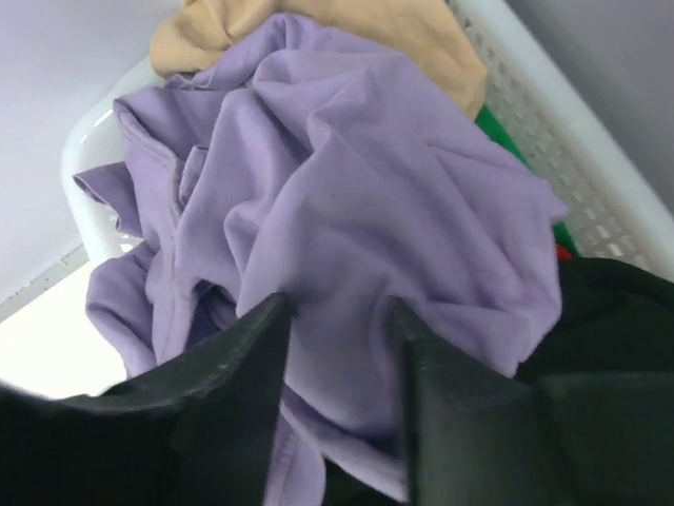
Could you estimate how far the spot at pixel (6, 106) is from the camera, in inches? Depth: 10.3 inches.
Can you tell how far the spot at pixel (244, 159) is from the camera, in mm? Roughly 177 millimetres.
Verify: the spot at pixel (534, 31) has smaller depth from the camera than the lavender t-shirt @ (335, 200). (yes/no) no
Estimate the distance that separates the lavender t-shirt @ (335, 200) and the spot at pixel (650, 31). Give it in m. roughly 0.170 metres
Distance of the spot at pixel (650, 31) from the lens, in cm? About 19.3 centimetres from the camera.
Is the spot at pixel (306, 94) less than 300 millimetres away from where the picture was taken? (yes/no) yes
